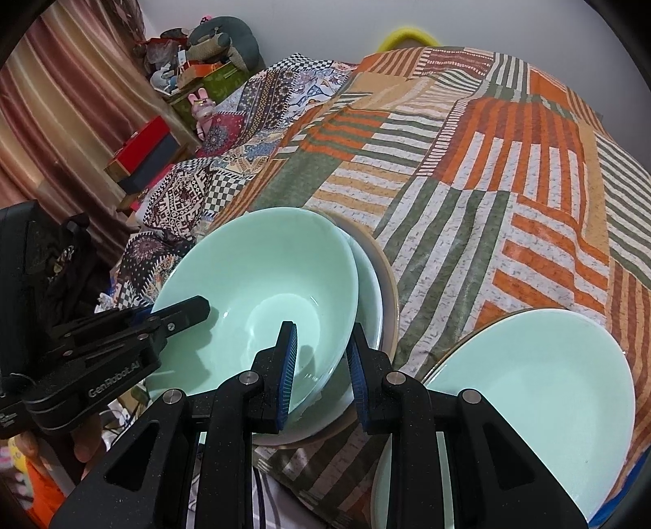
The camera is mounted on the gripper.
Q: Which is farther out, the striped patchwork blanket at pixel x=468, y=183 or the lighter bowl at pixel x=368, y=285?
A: striped patchwork blanket
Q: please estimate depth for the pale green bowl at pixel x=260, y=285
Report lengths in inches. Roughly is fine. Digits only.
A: 7
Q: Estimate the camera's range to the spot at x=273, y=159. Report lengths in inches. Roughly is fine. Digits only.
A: 14
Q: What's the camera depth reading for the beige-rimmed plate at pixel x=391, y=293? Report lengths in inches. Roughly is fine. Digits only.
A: 5
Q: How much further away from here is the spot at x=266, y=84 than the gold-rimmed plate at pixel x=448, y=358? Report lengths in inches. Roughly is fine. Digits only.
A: 22
